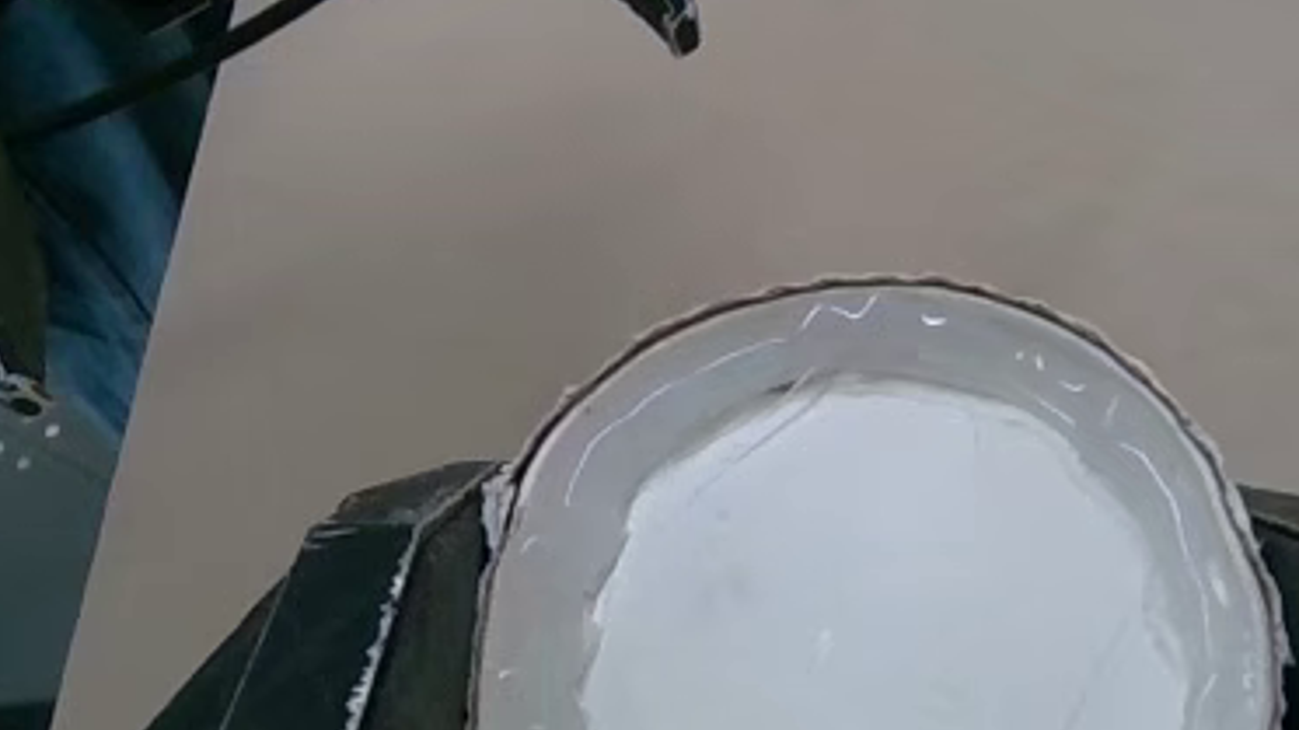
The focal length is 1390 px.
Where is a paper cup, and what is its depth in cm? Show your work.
Location: (878, 696)
Edges: (480, 668), (1279, 668)
Size in pixels = 1279 - 480 = 799 px
True size ≈ 4.7 cm
Distance = focal length × true size / size in pixels = 1390 × 4.7 / 799 = 8.2 cm
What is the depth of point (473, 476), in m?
0.096
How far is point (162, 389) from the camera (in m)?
0.346
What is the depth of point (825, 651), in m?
0.083
